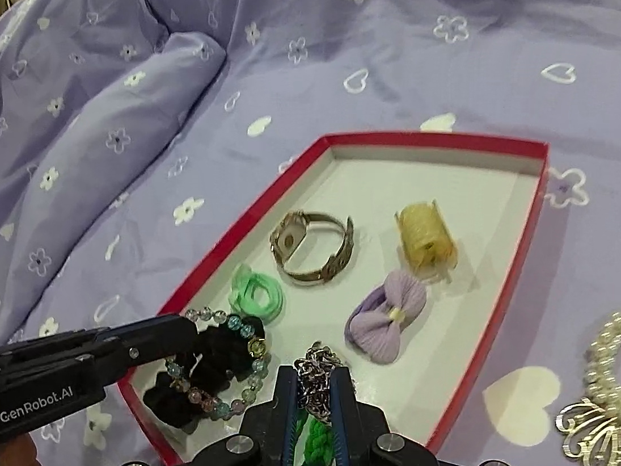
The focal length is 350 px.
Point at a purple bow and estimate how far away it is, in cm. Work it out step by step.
Position in the image: (388, 322)
Endpoints: (362, 354), (412, 277)
Apparent span = √((412 - 362)² + (354 - 277)²) = 92 px
Actual span ≈ 5.0 cm
Depth = focal length · actual span / apparent span = 350 · 5.0 / 92 = 19.0 cm
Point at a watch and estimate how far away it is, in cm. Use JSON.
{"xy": [314, 248], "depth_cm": 26.0}
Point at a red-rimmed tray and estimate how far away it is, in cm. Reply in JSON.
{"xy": [439, 140], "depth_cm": 24.6}
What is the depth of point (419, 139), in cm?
25.8
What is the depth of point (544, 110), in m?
0.222
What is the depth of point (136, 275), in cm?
35.4
